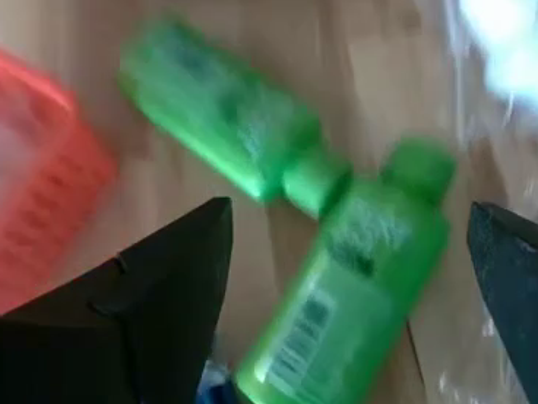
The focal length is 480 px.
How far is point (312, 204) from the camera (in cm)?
16.2
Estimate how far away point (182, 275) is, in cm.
7.5
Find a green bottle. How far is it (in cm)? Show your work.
Location: (312, 365)
Opposite edges: (310, 256), (408, 311)
Size in the image = √((408 − 310)² + (311 − 256)²) = 112 px
Physical size ≈ 3.5 cm
Distance = focal length × physical size / size in the image = 480 × 3.5 / 112 = 15.0 cm
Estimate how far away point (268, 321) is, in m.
0.169
